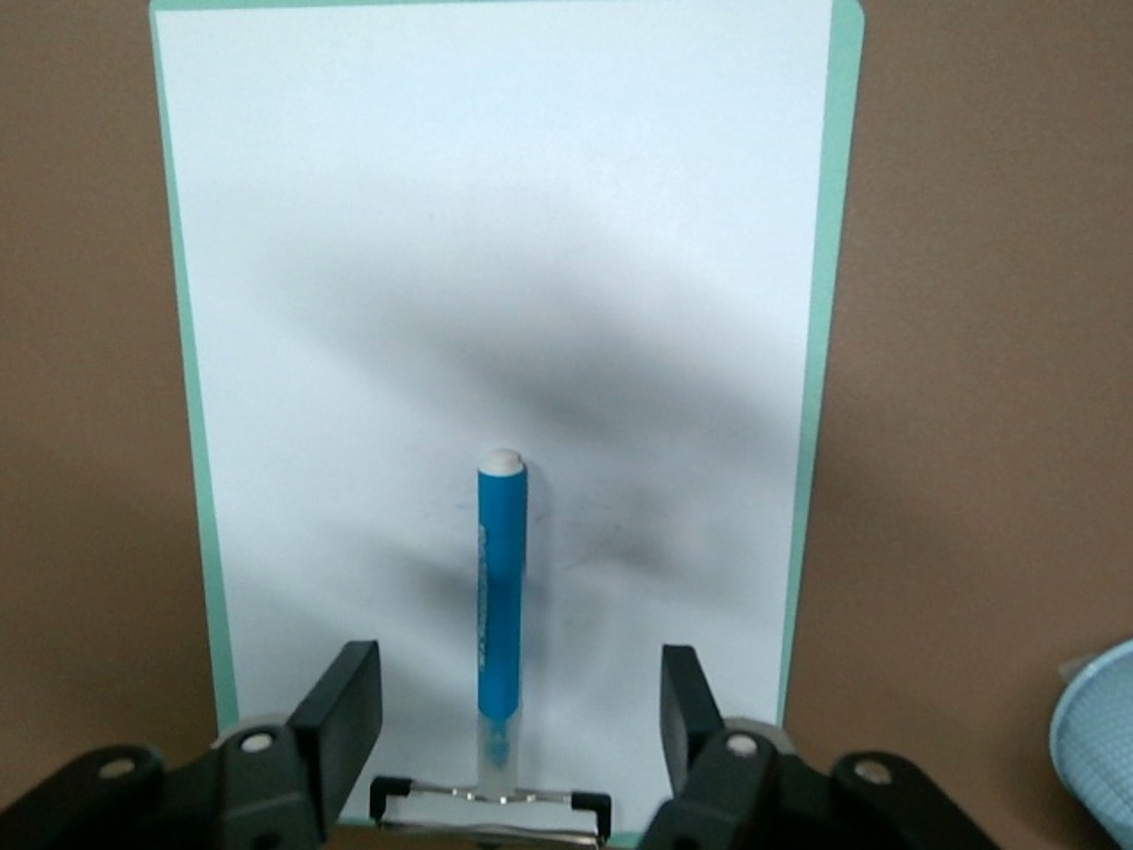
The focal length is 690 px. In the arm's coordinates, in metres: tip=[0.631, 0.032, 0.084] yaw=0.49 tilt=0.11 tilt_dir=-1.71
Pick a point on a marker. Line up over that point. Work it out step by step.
Marker: pixel (500, 595)
Where the gripper would land: (553, 546)
Error right in the image ≈ -0.018 m
Error up in the image ≈ -0.014 m
Image right, in the arm's axes = (cos(yaw), sin(yaw)) = (cos(0.49), sin(0.49)) = (0.882, 0.471)
Image up, in the arm's axes = (-sin(yaw), cos(yaw)) = (-0.471, 0.882)
Move = error right × image right + error up × image up = -0.018 × (0.882, 0.471) + (-0.014) × (-0.471, 0.882) = (-0.009, -0.021) m
Goal = tip + move = (0.631, 0.032) + (-0.009, -0.021) = (0.622, 0.011) m
Distance to move = √((-0.009)² + (-0.021)²) = 0.023 m
Lined up to begin with (within 0.02 m)? 0.023 ≥ 0.02, so no
